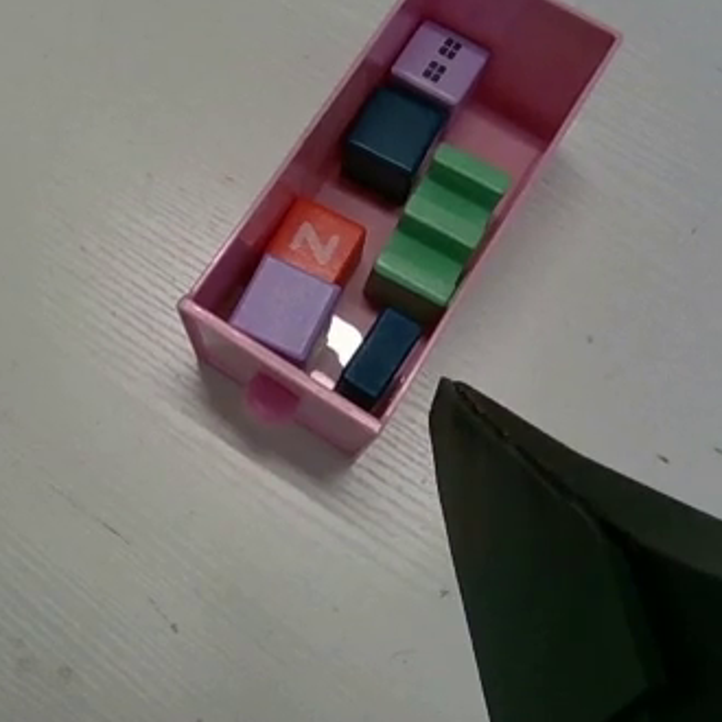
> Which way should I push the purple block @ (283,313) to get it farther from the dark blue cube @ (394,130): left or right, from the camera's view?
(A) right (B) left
B
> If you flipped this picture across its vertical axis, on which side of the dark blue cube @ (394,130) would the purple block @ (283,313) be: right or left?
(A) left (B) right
B
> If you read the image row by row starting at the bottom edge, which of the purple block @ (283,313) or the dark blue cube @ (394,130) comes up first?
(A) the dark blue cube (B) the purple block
B
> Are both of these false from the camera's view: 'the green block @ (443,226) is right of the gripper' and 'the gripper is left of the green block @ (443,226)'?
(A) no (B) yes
A
